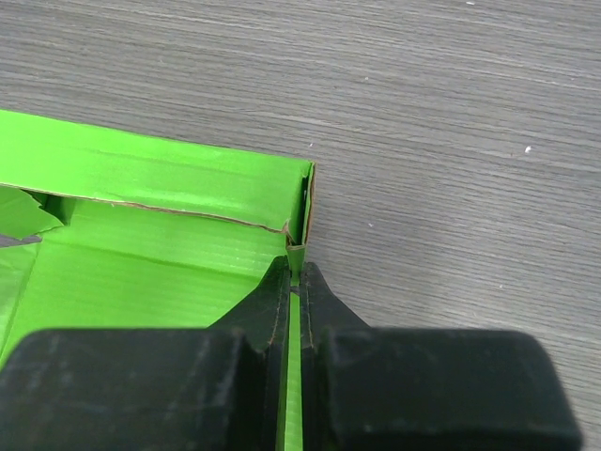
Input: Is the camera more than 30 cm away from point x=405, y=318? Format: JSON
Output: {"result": false}
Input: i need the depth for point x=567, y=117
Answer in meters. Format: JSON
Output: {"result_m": 0.191}
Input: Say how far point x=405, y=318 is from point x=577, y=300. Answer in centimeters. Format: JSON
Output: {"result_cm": 8.3}
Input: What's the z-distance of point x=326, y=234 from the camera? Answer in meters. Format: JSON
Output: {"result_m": 0.188}
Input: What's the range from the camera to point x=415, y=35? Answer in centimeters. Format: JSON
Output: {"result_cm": 20.5}
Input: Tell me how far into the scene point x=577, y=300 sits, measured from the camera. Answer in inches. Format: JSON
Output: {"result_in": 6.9}
